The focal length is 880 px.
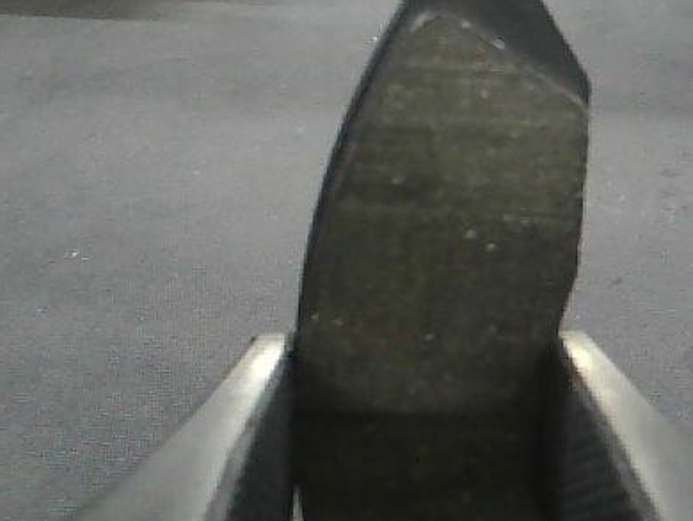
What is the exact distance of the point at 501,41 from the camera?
109 millimetres

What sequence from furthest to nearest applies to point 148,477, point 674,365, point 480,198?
point 674,365 → point 480,198 → point 148,477

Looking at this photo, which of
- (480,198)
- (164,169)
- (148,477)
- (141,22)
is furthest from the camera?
(141,22)

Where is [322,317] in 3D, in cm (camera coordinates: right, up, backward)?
(-0.3, -0.7, -11.9)

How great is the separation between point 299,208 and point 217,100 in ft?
0.665

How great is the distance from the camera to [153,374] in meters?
0.533

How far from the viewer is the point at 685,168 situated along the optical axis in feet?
2.235

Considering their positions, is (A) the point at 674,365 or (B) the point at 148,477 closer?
(B) the point at 148,477

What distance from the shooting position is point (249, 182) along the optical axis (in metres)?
0.696

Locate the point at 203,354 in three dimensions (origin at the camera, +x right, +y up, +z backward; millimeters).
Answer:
(-84, -55, -543)

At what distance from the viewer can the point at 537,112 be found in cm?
11.0

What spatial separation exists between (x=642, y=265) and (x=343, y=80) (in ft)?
1.190

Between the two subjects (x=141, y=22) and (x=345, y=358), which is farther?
(x=141, y=22)

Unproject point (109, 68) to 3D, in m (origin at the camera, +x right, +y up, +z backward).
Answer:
(-0.232, 0.189, -0.875)

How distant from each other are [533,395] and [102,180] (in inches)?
24.61

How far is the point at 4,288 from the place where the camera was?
604mm

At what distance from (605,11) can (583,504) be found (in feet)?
3.064

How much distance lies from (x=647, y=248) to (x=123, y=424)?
35.6cm

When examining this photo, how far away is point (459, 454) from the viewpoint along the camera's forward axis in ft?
0.424

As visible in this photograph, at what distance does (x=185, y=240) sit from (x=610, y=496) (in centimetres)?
56.5

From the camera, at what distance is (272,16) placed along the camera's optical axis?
971 mm

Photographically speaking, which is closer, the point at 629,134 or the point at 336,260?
the point at 336,260

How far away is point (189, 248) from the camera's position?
0.629 m
